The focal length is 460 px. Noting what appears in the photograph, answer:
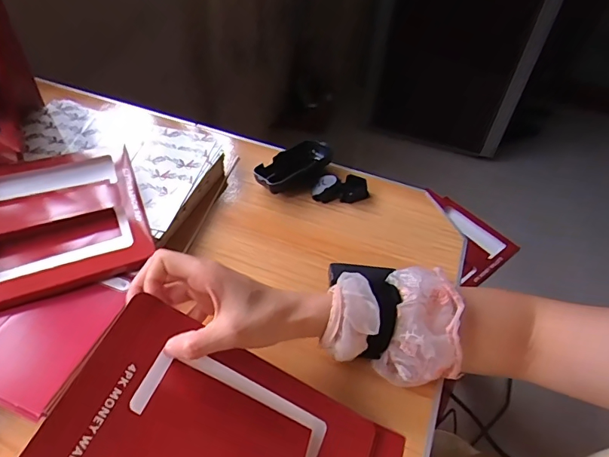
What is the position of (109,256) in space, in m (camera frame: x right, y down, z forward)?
(-0.194, 0.027, 0.454)

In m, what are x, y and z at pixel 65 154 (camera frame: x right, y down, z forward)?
(-0.294, -0.091, 0.561)

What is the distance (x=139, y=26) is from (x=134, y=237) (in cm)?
126.6

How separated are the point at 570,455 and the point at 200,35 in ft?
5.011

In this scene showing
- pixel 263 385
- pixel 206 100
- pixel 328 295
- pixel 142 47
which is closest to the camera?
pixel 263 385

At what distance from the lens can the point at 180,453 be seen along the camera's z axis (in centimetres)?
32.1

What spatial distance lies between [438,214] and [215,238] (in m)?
0.282

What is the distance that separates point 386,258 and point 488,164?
161.0 centimetres

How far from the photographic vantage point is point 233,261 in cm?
51.4

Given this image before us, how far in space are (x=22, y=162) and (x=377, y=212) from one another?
433 mm

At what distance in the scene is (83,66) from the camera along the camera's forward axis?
5.106 feet

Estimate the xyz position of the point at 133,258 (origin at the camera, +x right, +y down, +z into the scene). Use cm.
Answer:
(-17.2, 3.0, 45.8)

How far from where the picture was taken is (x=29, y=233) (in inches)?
18.72

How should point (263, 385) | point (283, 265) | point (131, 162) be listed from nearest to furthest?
point (263, 385) < point (283, 265) < point (131, 162)

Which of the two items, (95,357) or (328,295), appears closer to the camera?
(95,357)

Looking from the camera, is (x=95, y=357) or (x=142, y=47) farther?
(x=142, y=47)

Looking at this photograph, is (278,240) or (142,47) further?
(142,47)

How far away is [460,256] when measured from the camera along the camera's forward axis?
0.535m

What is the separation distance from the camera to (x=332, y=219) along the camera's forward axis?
0.558m

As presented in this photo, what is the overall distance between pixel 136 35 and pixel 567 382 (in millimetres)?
1566

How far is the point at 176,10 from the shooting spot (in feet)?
4.757

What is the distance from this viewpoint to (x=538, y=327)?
0.411 meters

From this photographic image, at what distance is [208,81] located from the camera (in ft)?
5.660
